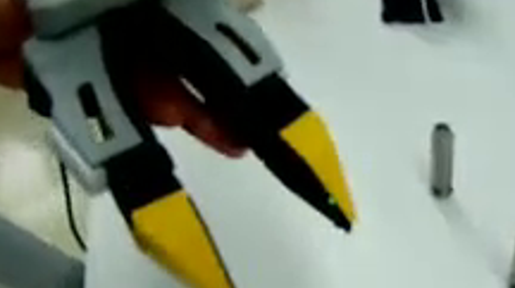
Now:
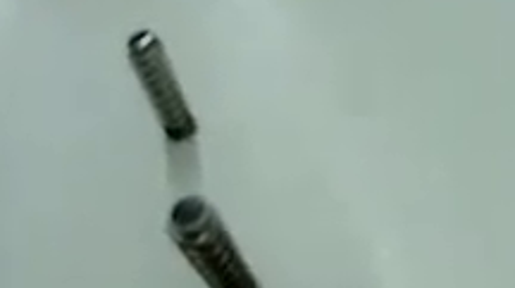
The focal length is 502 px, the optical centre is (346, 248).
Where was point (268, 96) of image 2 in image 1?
[492, 173]
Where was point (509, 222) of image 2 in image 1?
out of view
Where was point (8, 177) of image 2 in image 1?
[291, 220]
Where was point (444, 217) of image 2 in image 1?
out of view
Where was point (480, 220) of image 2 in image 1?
out of view
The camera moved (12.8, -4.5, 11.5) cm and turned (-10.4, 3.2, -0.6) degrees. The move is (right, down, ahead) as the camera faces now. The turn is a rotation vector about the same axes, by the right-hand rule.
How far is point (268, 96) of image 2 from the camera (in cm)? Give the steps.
Match in image 1: (492, 173)
Lens distortion: too large to triangulate
Depth by eye ≈ 23.4 cm
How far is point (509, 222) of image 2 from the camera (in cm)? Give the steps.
Match in image 1: out of view, so can't triangulate
Depth by eye ≈ 18.9 cm
